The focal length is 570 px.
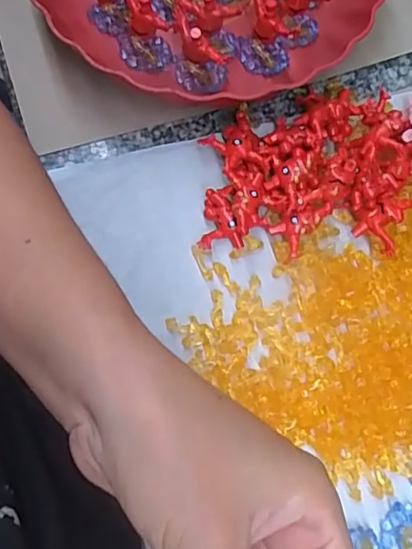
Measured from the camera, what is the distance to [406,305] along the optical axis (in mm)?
362

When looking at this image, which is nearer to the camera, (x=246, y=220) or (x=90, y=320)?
(x=90, y=320)

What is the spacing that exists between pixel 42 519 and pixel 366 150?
1.042ft

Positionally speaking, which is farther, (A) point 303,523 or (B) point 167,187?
(B) point 167,187

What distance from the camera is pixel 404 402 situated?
1.121ft

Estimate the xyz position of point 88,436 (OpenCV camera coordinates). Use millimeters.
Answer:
(-36, 49, 181)

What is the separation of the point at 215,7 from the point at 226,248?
0.508 feet

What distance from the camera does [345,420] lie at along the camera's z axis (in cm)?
34.0

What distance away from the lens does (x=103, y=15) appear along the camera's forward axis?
0.394 m

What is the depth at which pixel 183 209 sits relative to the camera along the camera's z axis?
377mm

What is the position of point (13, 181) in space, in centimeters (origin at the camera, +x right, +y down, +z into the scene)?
(-7.5, -3.7, 22.4)

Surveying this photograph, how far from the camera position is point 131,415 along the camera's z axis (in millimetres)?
167

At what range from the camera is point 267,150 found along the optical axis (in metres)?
0.370

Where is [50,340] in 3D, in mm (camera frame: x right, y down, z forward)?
(-50, 21, 189)

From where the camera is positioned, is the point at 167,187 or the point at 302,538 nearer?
the point at 302,538

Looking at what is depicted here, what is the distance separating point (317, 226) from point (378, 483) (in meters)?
0.160

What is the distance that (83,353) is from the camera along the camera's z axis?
182mm

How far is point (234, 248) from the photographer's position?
371 mm

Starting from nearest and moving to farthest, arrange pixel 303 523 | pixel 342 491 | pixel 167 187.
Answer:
1. pixel 303 523
2. pixel 342 491
3. pixel 167 187

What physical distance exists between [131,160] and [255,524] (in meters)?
0.265

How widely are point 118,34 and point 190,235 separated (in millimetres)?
157

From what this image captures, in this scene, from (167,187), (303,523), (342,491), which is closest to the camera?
(303,523)

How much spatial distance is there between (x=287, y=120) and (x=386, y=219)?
10.1cm
